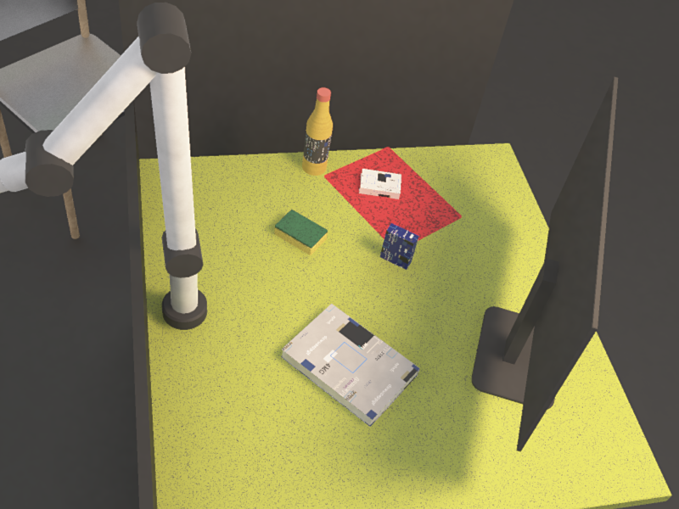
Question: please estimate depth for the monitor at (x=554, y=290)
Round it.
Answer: The monitor at (x=554, y=290) sits about 1.5 m away.

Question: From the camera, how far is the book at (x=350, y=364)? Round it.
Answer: Roughly 1.6 m.

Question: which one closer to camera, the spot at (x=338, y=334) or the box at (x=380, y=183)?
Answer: The spot at (x=338, y=334) is nearer the lens.

